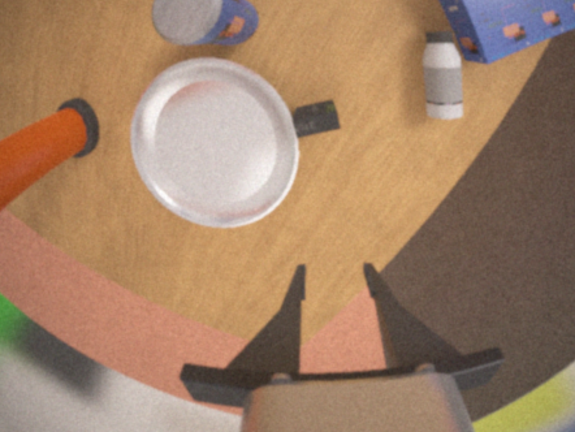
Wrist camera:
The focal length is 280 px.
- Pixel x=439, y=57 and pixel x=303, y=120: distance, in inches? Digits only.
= 6.0
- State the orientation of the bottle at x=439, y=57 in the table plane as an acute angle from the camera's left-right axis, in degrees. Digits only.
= 76
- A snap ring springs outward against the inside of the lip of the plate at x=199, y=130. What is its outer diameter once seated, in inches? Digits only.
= 8.4
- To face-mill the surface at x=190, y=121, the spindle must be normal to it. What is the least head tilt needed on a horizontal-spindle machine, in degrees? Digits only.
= 90
